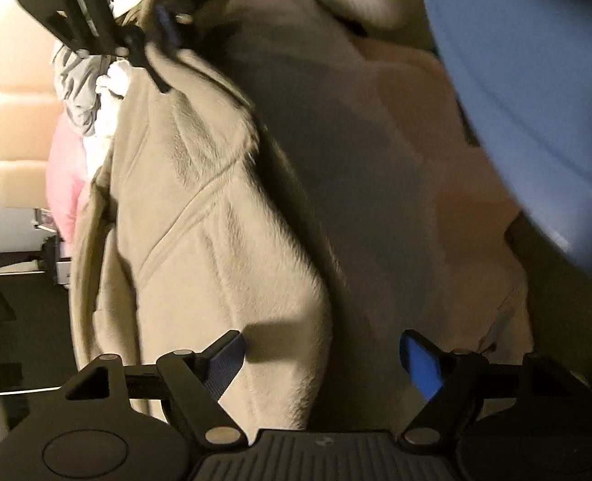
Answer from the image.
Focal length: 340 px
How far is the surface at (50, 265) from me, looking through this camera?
2.01 metres
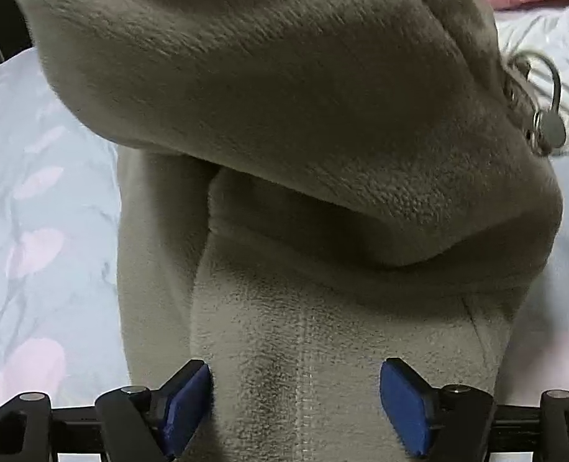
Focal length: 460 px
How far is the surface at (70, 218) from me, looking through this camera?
0.44 metres
